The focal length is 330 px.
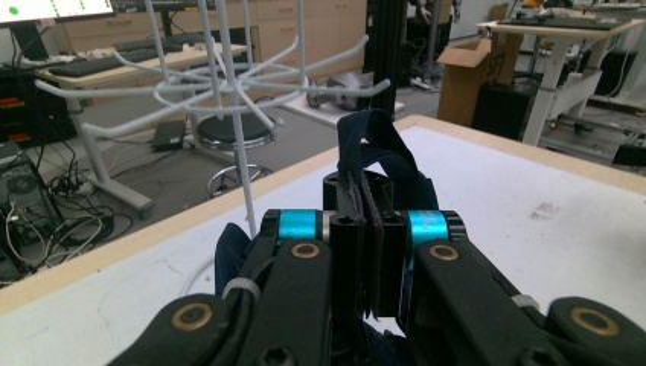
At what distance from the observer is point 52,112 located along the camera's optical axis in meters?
2.17

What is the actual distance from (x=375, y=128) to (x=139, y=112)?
189.1 cm

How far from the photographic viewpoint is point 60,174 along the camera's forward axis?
1791 mm

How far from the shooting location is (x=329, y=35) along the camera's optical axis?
123.73 inches

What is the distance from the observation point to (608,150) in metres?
1.99

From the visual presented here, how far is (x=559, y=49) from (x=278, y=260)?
2138 millimetres

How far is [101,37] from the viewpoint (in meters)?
2.00

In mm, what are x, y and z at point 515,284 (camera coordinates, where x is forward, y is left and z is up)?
(330, -193, -102)

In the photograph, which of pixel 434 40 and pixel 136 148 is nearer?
pixel 136 148

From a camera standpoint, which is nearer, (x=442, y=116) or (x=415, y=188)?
(x=415, y=188)

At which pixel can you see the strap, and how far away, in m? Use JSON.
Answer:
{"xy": [374, 153], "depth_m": 0.125}

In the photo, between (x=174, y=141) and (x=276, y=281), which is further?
(x=174, y=141)

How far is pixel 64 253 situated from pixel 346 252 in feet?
5.41

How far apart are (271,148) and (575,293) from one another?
76.14 inches

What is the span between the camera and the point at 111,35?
2.03m

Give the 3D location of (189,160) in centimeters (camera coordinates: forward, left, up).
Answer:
(201.9, 81.6, 13.6)

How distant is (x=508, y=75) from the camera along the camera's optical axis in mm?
2321

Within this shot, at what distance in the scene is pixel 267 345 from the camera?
48mm
